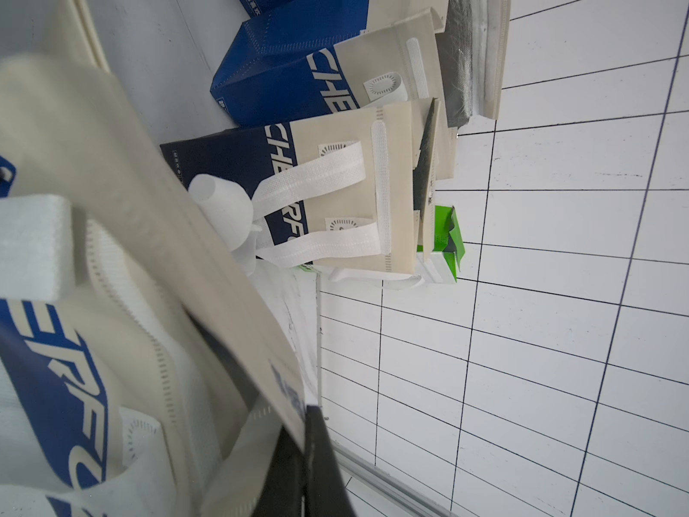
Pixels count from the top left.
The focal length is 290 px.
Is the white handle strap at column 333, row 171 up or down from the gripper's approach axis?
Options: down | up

up

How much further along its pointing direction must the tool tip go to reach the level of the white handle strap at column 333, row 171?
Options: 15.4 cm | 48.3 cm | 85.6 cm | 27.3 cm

15.4 cm

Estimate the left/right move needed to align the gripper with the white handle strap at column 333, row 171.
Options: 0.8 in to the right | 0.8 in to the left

0.8 in to the right

